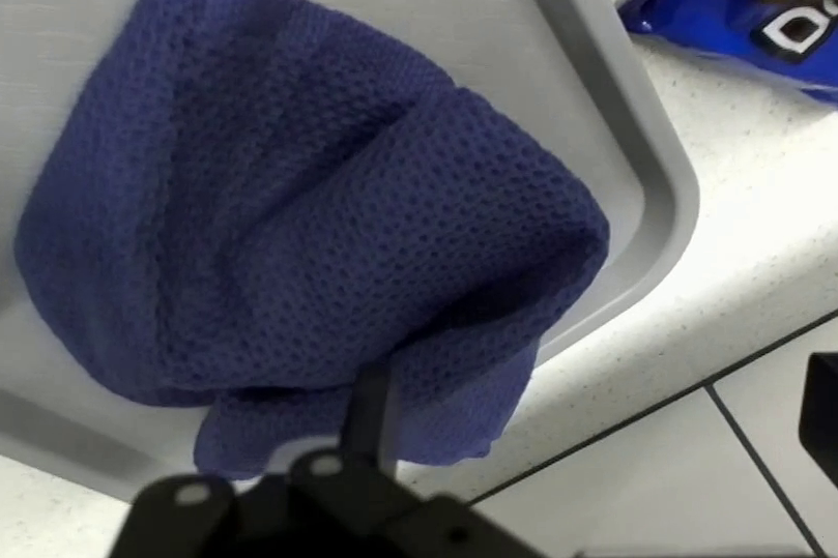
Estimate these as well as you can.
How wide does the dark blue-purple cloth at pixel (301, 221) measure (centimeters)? 19.8 cm
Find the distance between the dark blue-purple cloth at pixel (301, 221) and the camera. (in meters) 0.243 m
